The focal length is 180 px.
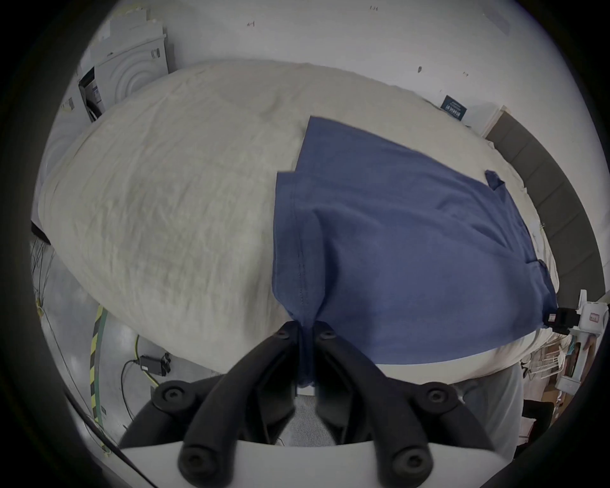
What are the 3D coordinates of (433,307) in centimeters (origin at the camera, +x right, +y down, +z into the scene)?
(13.6, 6.7, 15.3)

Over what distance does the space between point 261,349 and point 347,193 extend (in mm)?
163

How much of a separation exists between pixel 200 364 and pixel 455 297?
274 millimetres

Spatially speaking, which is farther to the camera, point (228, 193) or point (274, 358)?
point (228, 193)

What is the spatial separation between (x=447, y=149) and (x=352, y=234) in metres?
0.390

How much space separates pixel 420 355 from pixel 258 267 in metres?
0.180

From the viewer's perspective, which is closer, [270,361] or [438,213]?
[270,361]

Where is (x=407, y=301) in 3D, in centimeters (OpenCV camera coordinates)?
(9.9, 5.6, 15.2)

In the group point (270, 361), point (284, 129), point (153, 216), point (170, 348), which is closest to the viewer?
point (270, 361)

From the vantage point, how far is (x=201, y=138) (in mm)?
195

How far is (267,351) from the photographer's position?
0.238 ft

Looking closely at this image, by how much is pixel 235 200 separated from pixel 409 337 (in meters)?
0.213

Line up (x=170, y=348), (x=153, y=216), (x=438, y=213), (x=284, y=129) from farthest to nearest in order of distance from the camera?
(x=284, y=129) > (x=438, y=213) > (x=153, y=216) > (x=170, y=348)

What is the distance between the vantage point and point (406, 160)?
8.90 inches

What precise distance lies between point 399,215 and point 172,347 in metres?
0.263

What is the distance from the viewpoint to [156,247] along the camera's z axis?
0.128m

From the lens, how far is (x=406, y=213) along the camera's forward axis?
185mm

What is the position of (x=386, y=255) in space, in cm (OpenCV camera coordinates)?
(8.0, 1.1, 16.5)

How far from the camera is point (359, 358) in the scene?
0.215 feet

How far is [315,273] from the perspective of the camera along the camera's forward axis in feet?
0.458

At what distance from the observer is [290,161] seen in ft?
0.625

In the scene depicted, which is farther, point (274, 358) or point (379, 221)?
point (379, 221)

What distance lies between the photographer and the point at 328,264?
5.93 inches
